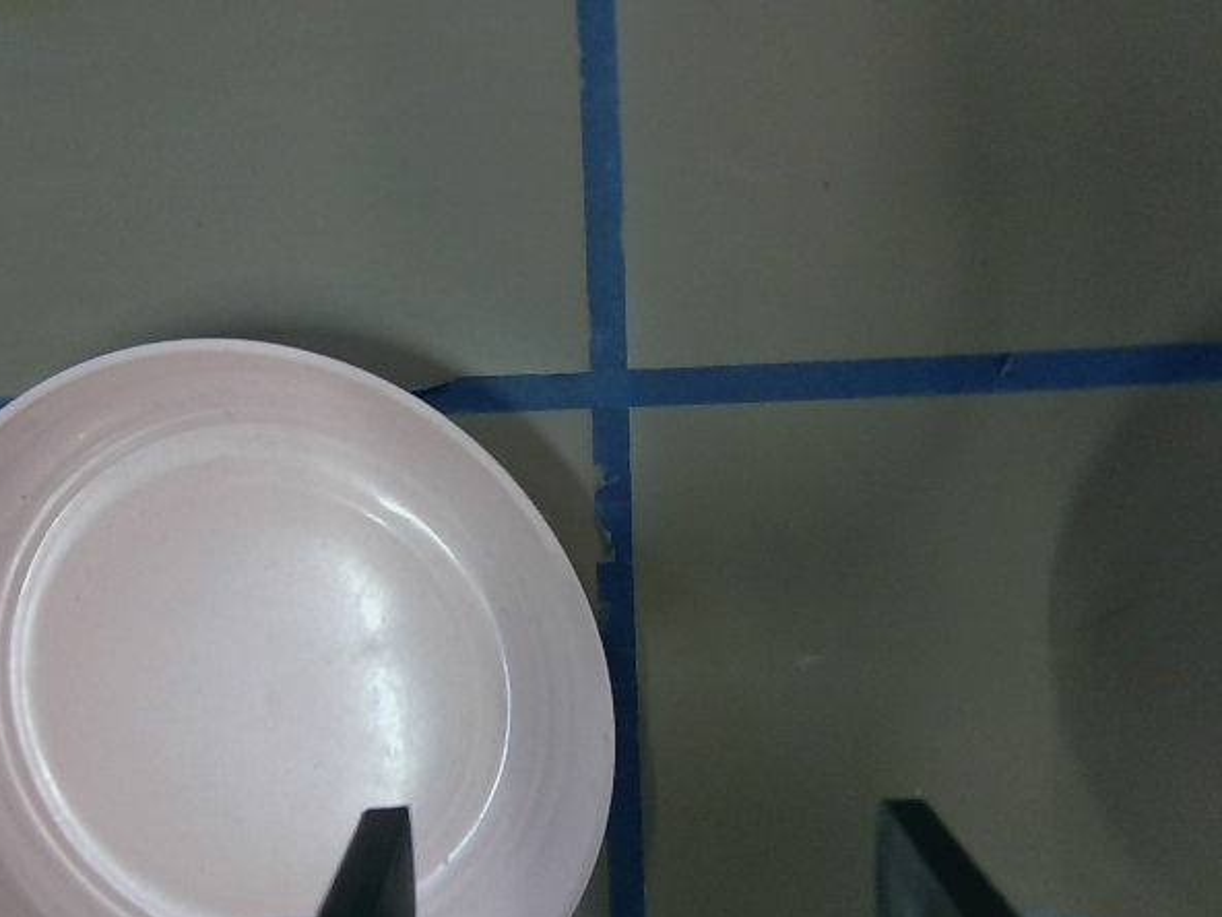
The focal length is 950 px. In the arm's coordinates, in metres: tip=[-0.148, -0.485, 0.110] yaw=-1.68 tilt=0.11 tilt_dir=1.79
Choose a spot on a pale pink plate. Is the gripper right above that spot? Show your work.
Pale pink plate: pixel (228, 604)
Where the gripper would land: (651, 655)
Gap right in the image ≈ -0.119 m
Gap up in the image ≈ 0.014 m
Image right, in the arm's axes = (cos(yaw), sin(yaw)) = (cos(-1.68), sin(-1.68)) = (-0.109, -0.994)
Image up, in the arm's axes = (-sin(yaw), cos(yaw)) = (0.994, -0.109)
Move = gap right × image right + gap up × image up = -0.119 × (-0.109, -0.994) + 0.014 × (0.994, -0.109) = (0.027, 0.117) m
New position = tip + move = (-0.148, -0.485) + (0.027, 0.117) = (-0.121, -0.368) m
Distance to move = √(0.027² + 0.117²) = 0.120 m
Lined up (within 0.02 m)? 0.120 ≥ 0.02, so no
